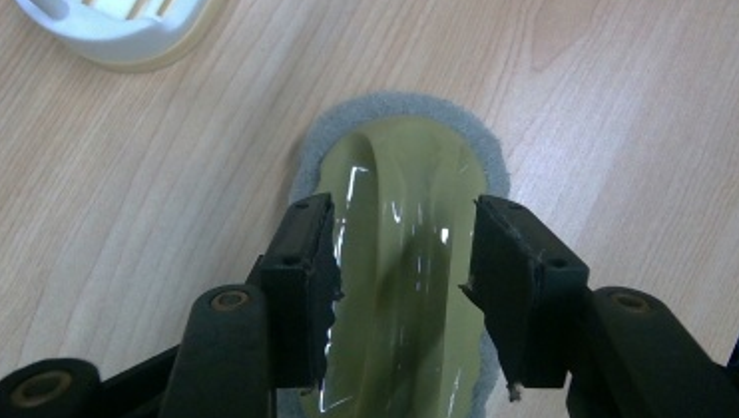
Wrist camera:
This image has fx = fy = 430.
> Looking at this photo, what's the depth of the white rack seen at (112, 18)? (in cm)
15.2 centimeters
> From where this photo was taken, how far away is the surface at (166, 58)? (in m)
0.172 meters
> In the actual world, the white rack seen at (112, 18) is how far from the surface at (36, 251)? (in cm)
9.4 centimeters
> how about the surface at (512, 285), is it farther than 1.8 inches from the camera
Yes
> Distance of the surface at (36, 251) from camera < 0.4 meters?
Yes
